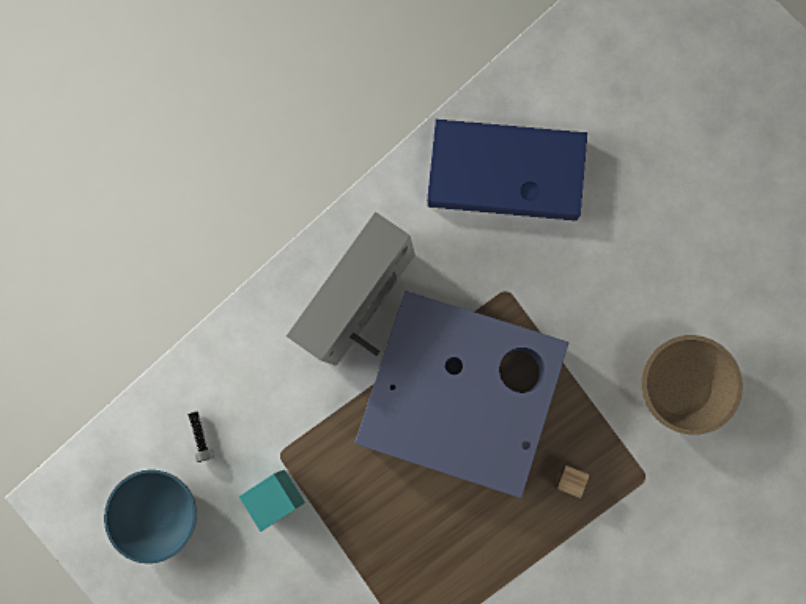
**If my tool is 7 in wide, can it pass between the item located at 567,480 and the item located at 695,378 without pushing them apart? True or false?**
false

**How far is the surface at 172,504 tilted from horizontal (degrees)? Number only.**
1

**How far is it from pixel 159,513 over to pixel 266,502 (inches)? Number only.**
5

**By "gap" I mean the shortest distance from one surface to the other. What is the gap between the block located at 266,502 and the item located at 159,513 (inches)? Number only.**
2

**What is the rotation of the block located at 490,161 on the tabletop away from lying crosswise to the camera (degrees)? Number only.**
6

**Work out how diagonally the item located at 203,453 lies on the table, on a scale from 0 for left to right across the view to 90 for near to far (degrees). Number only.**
73

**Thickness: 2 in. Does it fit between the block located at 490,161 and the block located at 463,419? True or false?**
true

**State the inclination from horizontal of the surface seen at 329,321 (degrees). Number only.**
0

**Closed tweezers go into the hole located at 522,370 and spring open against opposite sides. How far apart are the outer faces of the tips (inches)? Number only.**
2

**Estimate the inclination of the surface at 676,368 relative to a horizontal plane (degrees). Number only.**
0

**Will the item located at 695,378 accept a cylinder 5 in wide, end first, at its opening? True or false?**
false

